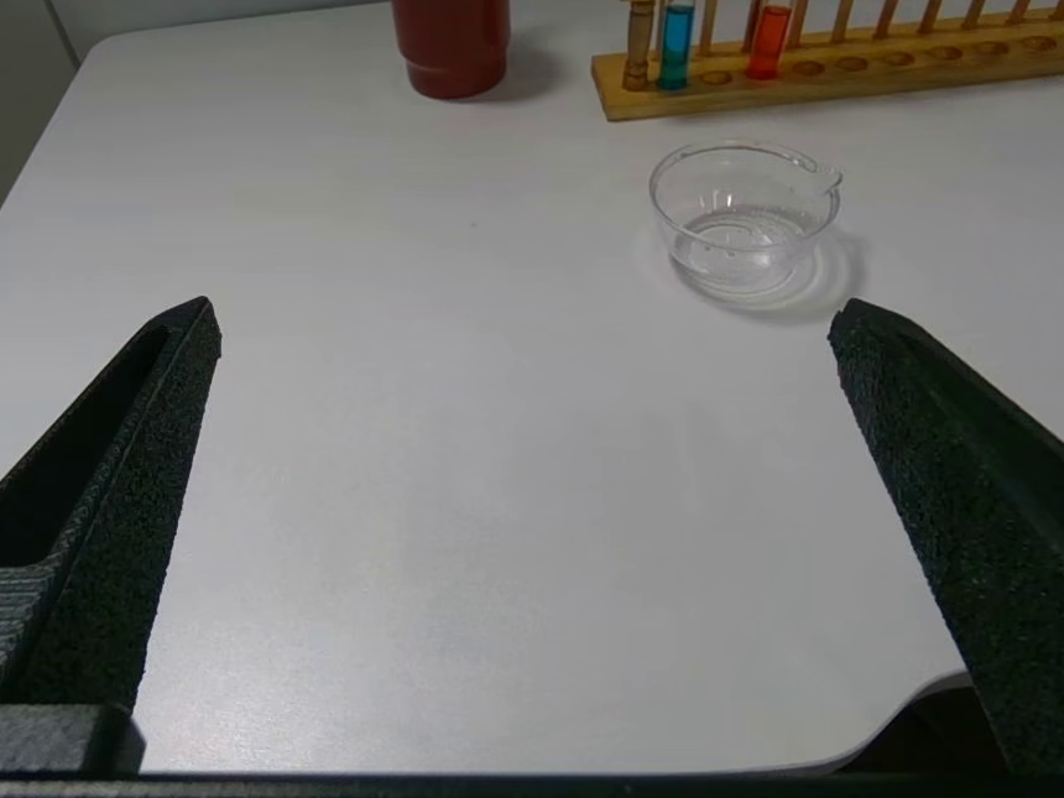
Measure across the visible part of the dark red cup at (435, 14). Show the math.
Physical span ≈ 7.3 cm
Opposite edges: (395, 22), (507, 1)
Apparent span = √((507 − 395)² + (22 − 1)²) = 114 px
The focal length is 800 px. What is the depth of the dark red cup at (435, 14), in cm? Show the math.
Depth = focal length × physical span ÷ apparent span = 800 × 7.3 ÷ 114 = 51.2 cm
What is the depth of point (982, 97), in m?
0.48
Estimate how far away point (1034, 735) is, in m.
0.08
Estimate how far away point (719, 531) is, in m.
0.30
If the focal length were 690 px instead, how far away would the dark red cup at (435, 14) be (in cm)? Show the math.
Depth = focal length × physical span ÷ apparent span = 690 × 7.3 ÷ 114 = 44.2 cm
